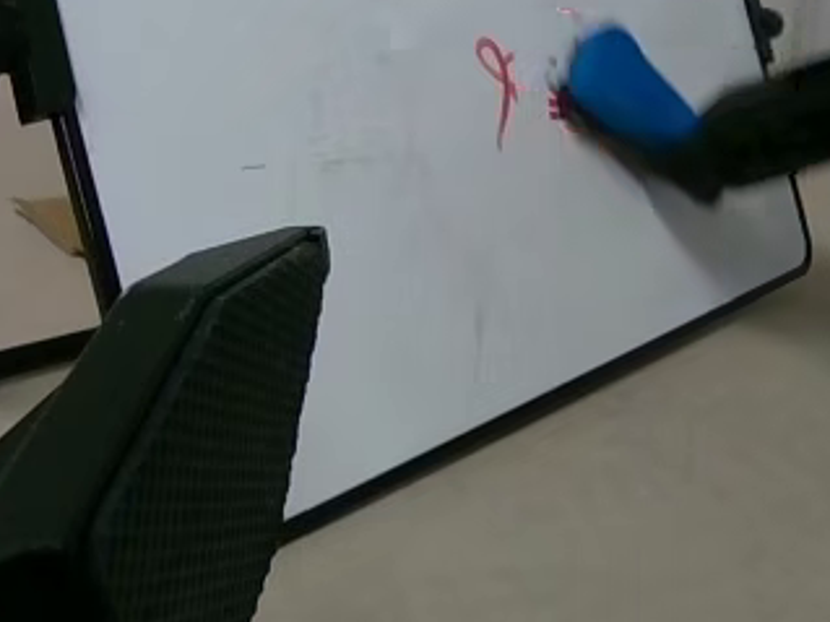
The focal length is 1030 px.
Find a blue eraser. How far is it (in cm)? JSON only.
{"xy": [617, 89], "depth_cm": 32.9}
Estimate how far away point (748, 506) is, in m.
0.276
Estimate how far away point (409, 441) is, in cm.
26.3
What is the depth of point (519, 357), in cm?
29.3
